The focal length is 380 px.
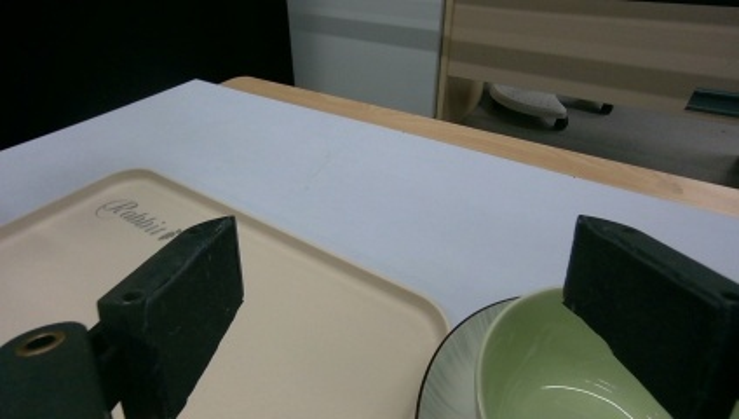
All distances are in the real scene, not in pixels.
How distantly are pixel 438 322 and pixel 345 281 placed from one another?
0.243ft

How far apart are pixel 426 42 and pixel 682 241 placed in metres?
1.237

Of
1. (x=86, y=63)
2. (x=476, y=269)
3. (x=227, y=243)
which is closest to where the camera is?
(x=227, y=243)

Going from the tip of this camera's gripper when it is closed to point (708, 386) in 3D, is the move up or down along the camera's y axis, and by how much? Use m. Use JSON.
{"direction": "down", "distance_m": 0.022}

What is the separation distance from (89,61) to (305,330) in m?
1.132

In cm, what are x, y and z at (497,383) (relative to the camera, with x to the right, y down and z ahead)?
(6.2, 8.3, 18.0)

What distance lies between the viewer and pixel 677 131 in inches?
64.28

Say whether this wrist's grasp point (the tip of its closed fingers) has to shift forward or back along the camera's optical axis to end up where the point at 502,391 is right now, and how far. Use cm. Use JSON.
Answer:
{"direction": "forward", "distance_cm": 7.4}

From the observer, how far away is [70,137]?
1.588 ft

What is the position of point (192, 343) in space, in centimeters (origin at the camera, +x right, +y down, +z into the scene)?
(-3.3, 2.5, 7.1)

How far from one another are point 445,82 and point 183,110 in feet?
3.665

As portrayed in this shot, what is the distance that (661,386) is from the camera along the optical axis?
6.9cm

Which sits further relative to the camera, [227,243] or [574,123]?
[574,123]

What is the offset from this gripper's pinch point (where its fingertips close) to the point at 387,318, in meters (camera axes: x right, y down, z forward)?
(0.004, 0.067, 0.141)

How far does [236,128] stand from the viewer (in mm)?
494

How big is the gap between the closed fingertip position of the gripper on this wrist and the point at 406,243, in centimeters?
20.4

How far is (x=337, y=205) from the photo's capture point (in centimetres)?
35.7

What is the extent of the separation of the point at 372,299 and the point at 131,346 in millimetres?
215

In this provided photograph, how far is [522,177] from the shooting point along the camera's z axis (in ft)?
1.279

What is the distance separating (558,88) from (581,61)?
0.103 m

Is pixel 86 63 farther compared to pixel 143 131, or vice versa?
pixel 86 63

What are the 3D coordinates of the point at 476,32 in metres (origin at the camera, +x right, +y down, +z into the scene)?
(0.375, -0.614, 1.311)

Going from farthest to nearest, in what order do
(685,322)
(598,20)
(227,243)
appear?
(598,20) → (227,243) → (685,322)

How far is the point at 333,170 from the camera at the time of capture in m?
0.408

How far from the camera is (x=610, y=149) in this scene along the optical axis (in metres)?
1.527

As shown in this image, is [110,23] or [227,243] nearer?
[227,243]

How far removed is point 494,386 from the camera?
0.580ft
